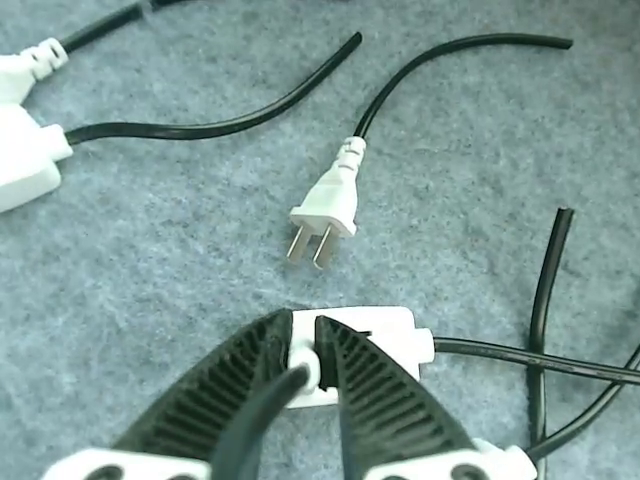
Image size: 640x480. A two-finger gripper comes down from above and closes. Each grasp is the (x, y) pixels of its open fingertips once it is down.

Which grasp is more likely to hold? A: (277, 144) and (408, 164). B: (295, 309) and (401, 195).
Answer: A

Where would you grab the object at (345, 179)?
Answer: [[318, 125], [392, 160]]

